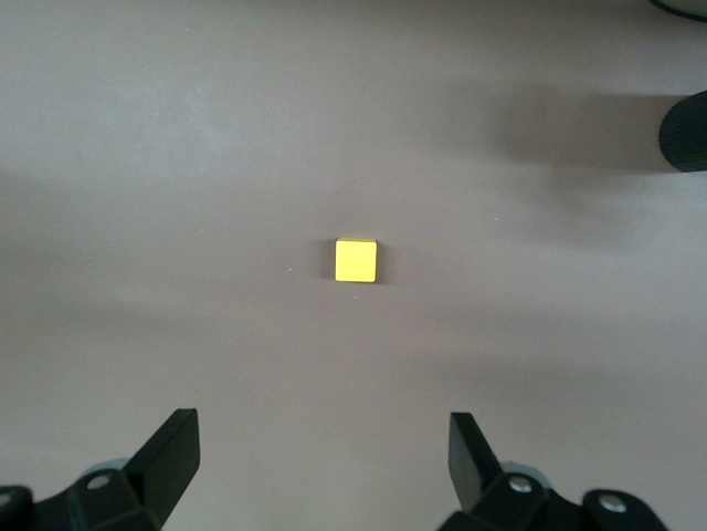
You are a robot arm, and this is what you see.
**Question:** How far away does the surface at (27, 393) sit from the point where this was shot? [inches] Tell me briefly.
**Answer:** Around 24.4 inches.

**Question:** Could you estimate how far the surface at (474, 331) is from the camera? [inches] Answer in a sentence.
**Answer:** It's roughly 23.2 inches from the lens.

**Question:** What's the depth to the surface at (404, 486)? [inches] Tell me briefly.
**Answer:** About 24.8 inches from the camera.

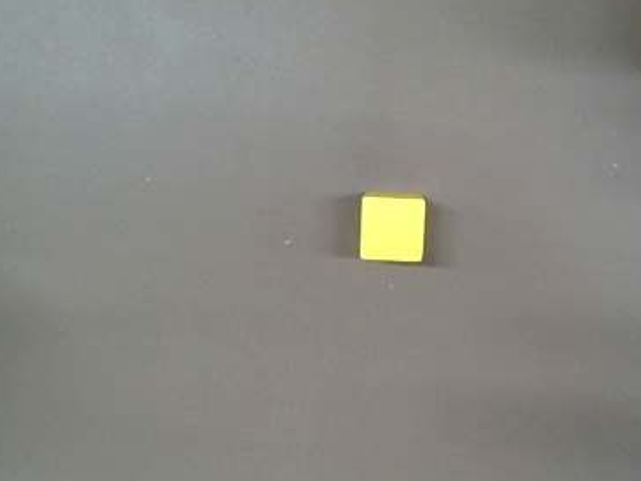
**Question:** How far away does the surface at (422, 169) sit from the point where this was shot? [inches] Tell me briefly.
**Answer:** Around 22.3 inches.

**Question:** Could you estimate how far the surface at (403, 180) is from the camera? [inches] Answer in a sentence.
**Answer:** It's roughly 22.4 inches from the lens.

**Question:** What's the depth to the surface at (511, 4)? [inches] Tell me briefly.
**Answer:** About 21.1 inches from the camera.

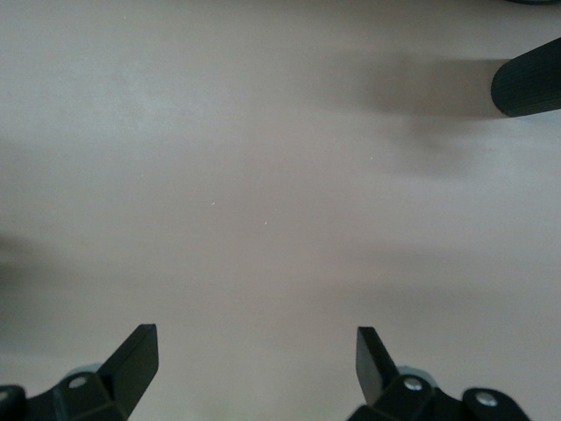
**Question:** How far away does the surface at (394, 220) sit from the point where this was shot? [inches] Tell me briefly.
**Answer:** Around 23.6 inches.

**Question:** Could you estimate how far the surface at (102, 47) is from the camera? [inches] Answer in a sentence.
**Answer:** It's roughly 21.6 inches from the lens.

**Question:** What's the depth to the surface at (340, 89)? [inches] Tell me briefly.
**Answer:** About 22.2 inches from the camera.

